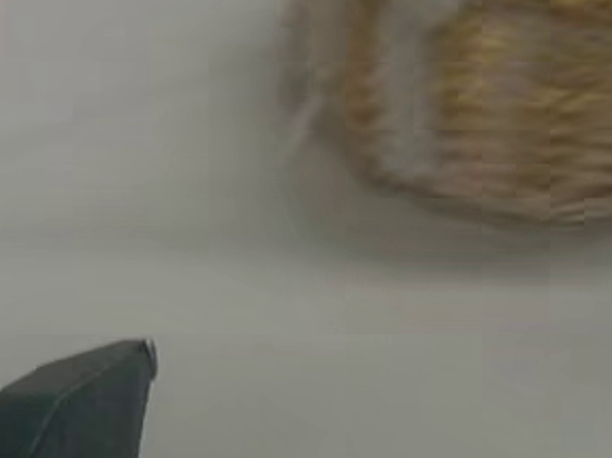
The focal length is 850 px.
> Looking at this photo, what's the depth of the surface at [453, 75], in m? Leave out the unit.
0.289
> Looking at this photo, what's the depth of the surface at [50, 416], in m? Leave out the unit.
0.072
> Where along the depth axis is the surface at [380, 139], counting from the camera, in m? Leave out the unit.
0.325
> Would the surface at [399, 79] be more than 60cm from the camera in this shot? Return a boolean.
False
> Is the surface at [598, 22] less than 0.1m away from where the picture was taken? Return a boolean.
False
